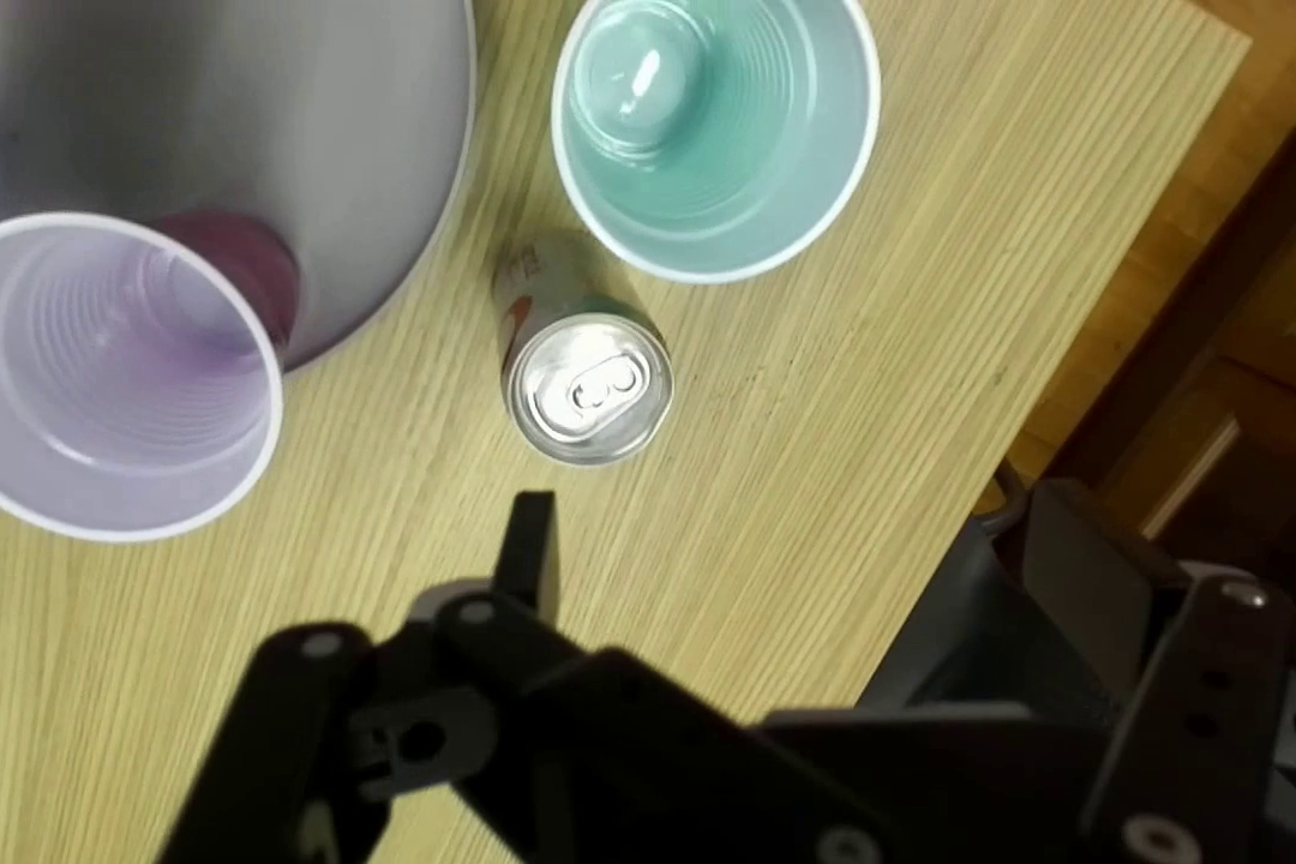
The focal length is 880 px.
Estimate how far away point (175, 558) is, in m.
0.401
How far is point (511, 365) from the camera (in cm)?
28.4
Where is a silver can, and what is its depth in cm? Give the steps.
Location: (587, 376)
Edges: (503, 387), (646, 316)
Span in the image = √((646 − 503)² + (387 − 316)²) = 160 px
Physical span ≈ 5.1 cm
Depth = focal length × physical span / span in the image = 880 × 5.1 / 160 = 28.1 cm
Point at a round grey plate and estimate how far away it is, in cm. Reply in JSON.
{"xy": [271, 109], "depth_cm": 32.4}
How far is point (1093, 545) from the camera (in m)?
0.139
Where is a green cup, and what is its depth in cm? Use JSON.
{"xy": [714, 94], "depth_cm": 33.6}
